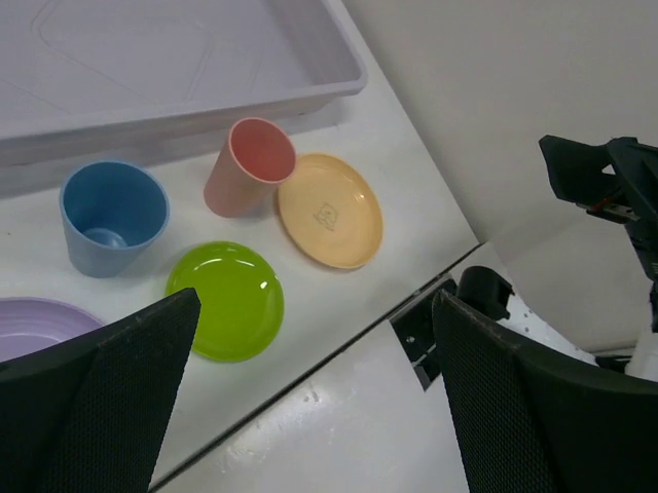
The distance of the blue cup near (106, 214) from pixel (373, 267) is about 40.5 cm.
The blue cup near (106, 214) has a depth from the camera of 43.2 cm.
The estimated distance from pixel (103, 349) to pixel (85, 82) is 53.7 cm.
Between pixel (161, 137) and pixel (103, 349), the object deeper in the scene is pixel (161, 137).
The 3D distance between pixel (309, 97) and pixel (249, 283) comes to 27.5 cm.
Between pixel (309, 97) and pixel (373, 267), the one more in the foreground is pixel (309, 97).
